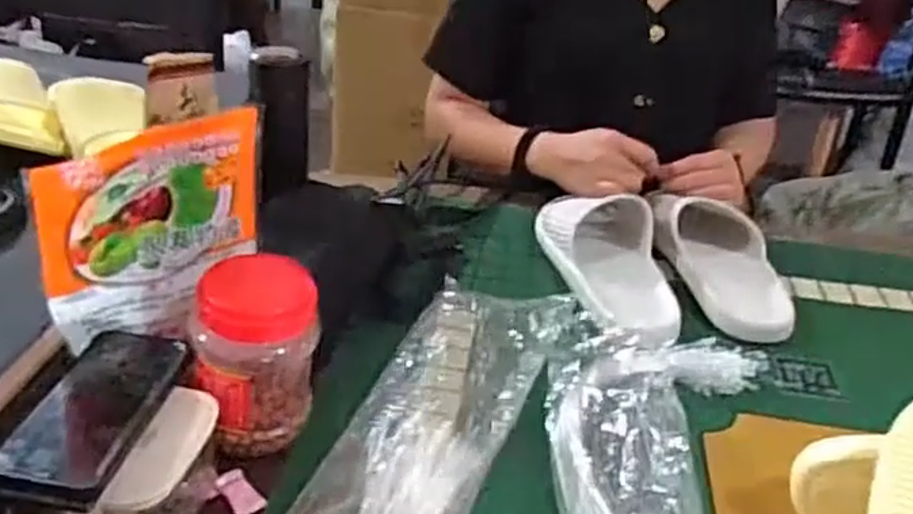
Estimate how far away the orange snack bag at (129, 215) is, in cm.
66.5
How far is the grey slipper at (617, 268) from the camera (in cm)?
88.8
